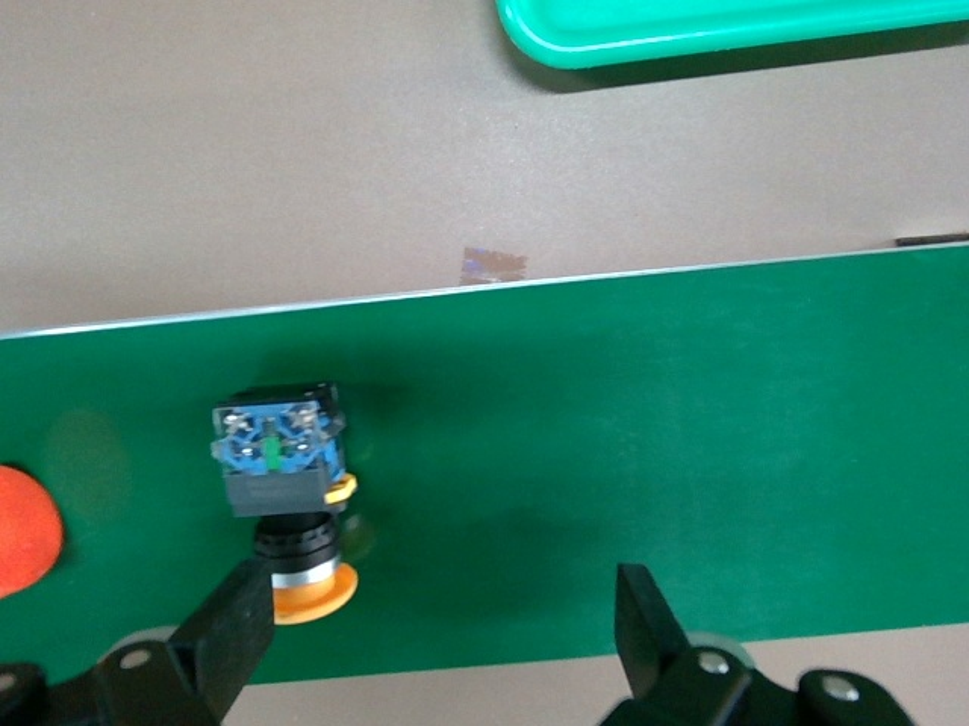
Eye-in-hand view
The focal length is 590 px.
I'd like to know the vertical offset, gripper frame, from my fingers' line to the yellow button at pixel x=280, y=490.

Up 15 mm.

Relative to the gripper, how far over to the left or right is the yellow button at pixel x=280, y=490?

Left 57 mm.

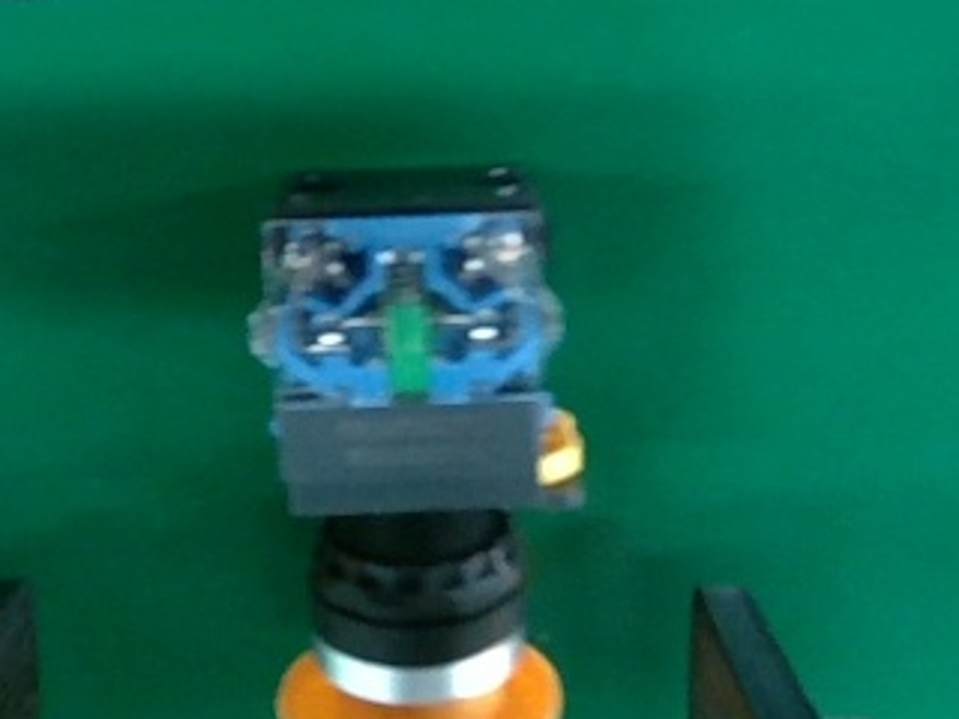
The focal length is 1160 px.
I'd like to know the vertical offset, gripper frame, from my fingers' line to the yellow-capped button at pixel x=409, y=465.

Up 29 mm.

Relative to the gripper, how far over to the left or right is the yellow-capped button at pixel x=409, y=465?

Right 5 mm.

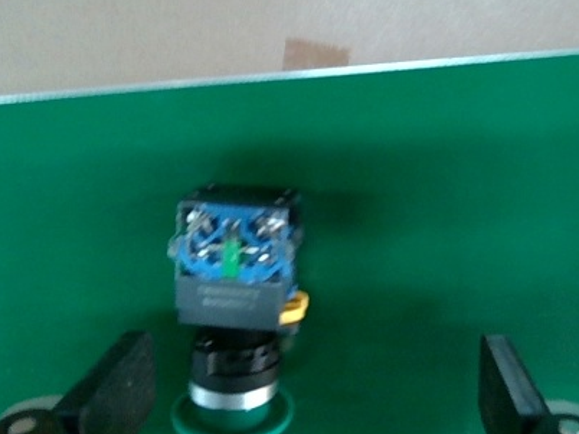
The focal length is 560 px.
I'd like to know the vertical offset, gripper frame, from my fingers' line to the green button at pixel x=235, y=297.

Up 12 mm.

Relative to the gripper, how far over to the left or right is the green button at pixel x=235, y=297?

Left 27 mm.

